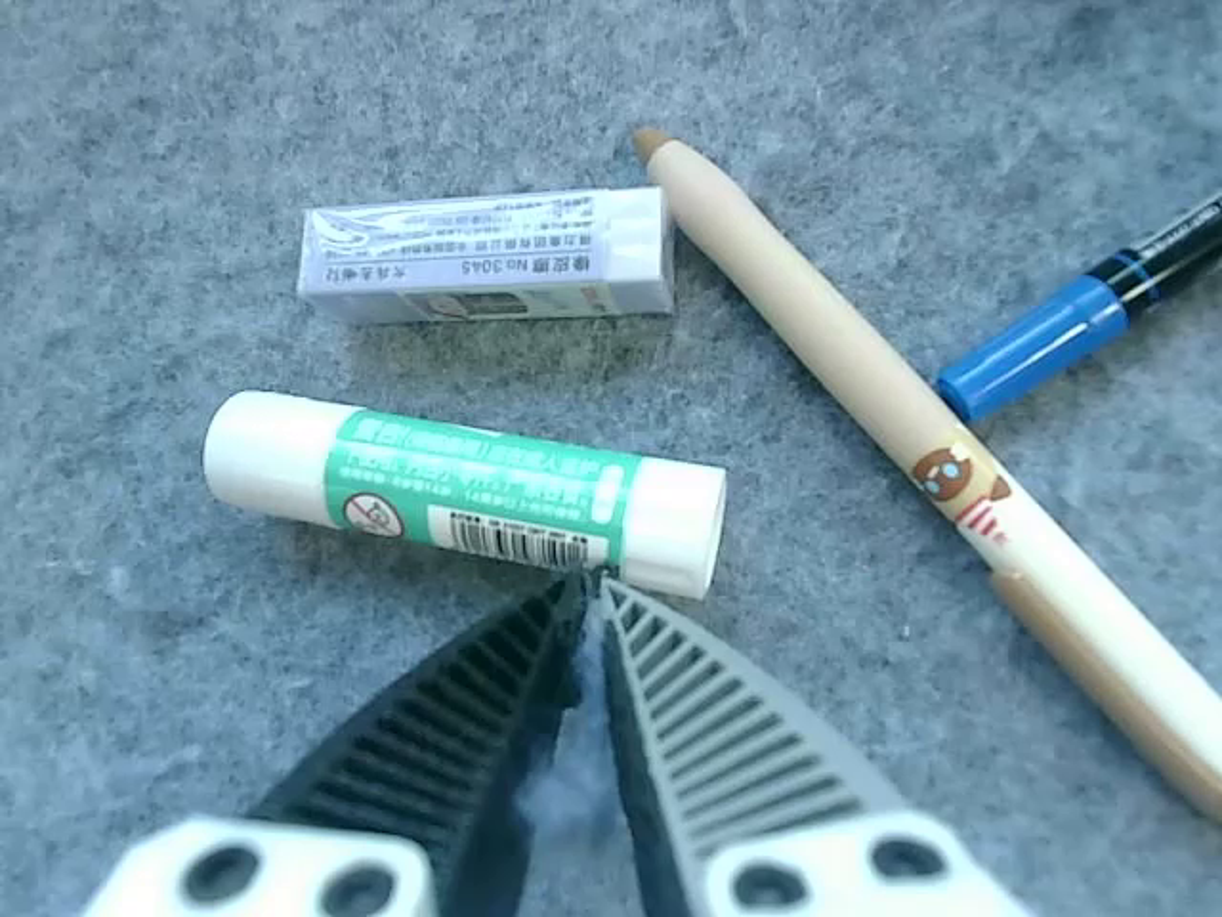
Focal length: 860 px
<question>To crop away whatever lies beyond the beige pen at (1045, 577), on the side opposite the glue stick at (461, 488), which edge of the image would you trim, right or left?</question>
<answer>right</answer>
<question>If the image is covered over from the top downward, is the small white eraser at (558, 253) hidden before the glue stick at (461, 488)?</question>
<answer>yes</answer>
<question>Pulling the beige pen at (1045, 577) toward the side edge of the photo it's farthest from: left or right?</question>
<answer>left</answer>
